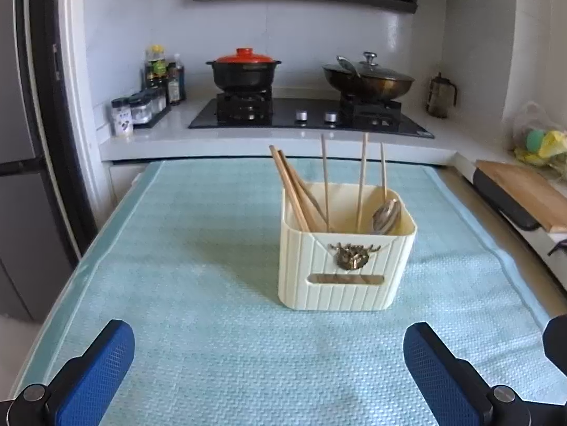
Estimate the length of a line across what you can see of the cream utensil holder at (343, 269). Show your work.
Actual span ≈ 15.3 cm
Opposite edges: (280, 245), (410, 250)
Span in the image = √((410 - 280)² + (250 - 245)²) = 130 px
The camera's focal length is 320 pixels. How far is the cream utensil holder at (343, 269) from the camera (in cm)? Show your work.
Depth = focal length × actual span / span in the image = 320 × 15.3 / 130 = 37.7 cm
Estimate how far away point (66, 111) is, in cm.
67.2
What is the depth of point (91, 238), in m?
0.894
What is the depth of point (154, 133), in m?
0.859
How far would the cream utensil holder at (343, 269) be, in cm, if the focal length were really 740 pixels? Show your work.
Depth = focal length × actual span / span in the image = 740 × 15.3 / 130 = 87.1 cm
